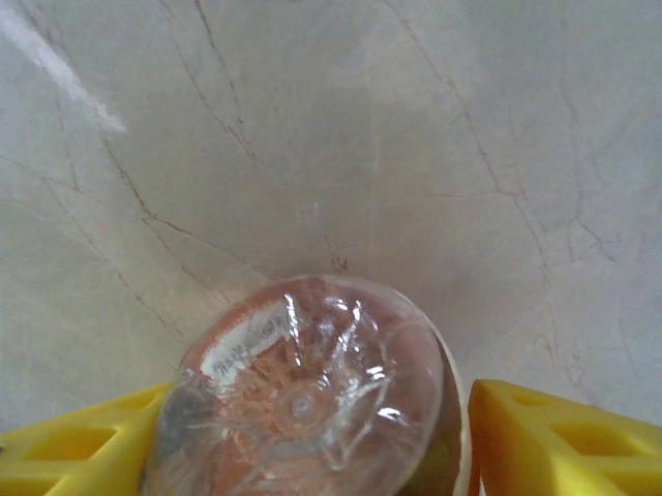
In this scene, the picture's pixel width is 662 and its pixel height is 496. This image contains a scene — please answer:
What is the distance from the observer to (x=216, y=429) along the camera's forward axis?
0.226 ft

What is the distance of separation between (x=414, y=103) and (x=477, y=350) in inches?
2.98

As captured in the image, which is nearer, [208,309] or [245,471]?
[245,471]

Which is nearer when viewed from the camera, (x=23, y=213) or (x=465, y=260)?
(x=23, y=213)

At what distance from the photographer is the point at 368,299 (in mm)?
79

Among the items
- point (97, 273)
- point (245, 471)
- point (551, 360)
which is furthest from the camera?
point (551, 360)

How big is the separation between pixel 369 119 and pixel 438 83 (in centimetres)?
1.4

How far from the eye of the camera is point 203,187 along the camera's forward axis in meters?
0.081

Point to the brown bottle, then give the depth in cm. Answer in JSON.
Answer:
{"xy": [300, 362], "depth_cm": 7.4}

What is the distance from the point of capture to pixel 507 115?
0.081m

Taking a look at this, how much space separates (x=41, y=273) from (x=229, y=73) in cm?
5.9

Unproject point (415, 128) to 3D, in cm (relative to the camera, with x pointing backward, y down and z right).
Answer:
(-8.0, -2.4, 1.8)

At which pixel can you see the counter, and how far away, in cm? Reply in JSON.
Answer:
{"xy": [414, 124], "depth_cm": 7.9}

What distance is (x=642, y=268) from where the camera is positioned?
0.109m

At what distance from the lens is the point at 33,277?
0.087 meters

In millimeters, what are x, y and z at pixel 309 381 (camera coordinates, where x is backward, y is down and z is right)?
(-72, 24, -3)

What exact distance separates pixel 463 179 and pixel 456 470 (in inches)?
2.22

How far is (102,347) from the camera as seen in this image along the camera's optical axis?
3.95 inches

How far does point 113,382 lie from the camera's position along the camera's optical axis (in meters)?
0.107
